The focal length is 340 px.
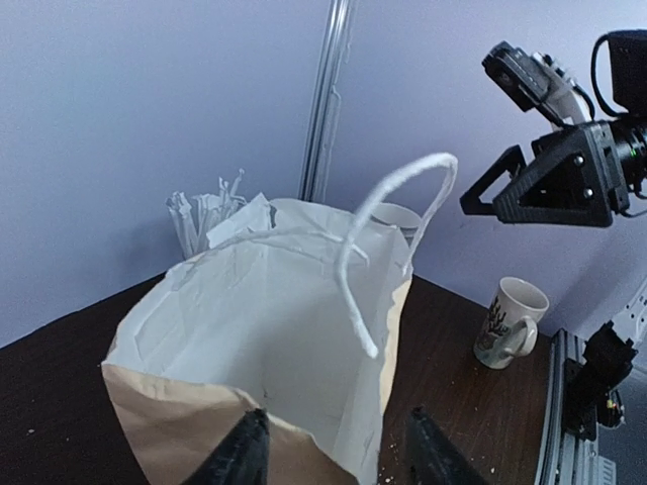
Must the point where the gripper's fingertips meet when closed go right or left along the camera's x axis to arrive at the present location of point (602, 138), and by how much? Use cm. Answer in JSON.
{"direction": "right", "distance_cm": 16.8}

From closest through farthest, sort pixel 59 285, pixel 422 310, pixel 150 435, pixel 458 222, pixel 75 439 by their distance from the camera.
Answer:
pixel 150 435 → pixel 75 439 → pixel 59 285 → pixel 422 310 → pixel 458 222

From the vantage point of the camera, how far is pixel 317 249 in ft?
0.899

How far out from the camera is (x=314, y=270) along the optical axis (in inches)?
11.19

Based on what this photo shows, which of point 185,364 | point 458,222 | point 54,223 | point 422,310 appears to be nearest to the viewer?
point 185,364

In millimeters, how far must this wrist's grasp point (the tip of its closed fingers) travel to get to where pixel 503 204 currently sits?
162

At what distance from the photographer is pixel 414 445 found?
0.260 feet

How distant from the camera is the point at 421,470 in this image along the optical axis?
7.3 cm

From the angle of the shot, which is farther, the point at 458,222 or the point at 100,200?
the point at 458,222

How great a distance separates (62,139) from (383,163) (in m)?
0.661

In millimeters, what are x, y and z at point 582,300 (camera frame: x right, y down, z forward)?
(547, 106, 603)

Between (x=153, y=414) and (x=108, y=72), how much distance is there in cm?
48.6

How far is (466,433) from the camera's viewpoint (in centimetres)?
39.5

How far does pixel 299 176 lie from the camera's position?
87.7cm

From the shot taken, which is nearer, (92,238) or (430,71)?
(92,238)

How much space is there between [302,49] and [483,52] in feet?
1.305

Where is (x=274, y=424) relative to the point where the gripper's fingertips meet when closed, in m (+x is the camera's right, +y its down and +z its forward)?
(-0.021, 0.006, 0.011)

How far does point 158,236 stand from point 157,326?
1.592ft

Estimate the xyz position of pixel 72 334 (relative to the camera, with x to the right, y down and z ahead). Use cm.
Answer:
(-39.9, 12.6, 40.4)

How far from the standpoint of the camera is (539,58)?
0.622 feet

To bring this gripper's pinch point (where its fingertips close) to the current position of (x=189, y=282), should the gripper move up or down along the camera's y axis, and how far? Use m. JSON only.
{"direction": "up", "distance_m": 0.035}

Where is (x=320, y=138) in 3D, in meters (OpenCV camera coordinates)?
(-0.031, -0.291, 0.839)

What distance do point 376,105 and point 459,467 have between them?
0.790 meters

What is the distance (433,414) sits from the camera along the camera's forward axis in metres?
0.421

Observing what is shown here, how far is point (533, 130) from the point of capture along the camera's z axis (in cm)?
57.0

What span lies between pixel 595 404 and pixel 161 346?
0.654 meters

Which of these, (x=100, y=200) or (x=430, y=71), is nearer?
(x=100, y=200)
